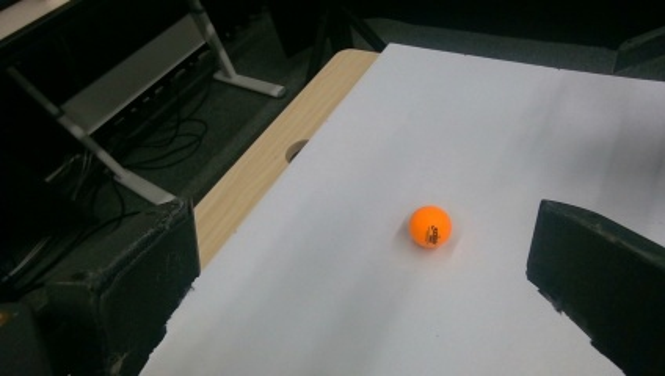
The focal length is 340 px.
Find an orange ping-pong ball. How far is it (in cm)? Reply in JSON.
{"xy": [430, 224], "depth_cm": 31.7}
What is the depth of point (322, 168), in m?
0.435
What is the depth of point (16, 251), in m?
1.279
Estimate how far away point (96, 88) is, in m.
1.375
